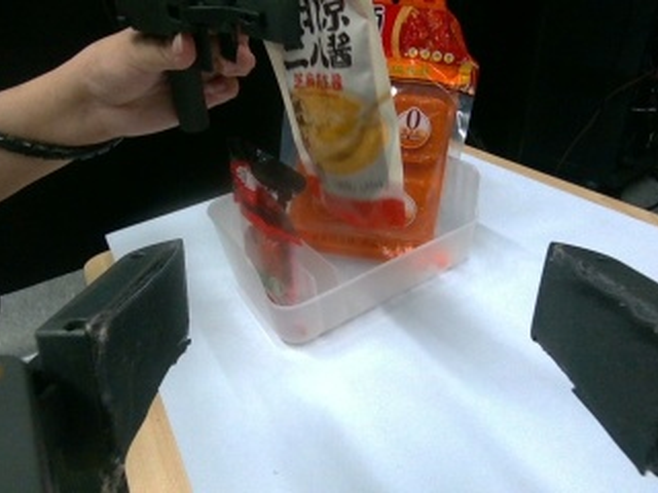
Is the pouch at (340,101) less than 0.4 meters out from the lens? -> Yes
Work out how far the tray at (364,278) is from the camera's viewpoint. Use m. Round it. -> Around 0.38 meters
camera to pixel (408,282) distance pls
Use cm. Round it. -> Around 42 centimeters
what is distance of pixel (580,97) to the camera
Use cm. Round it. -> Around 149 centimeters
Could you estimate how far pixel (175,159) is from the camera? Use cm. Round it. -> Around 135 centimeters
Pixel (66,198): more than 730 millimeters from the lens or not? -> Yes
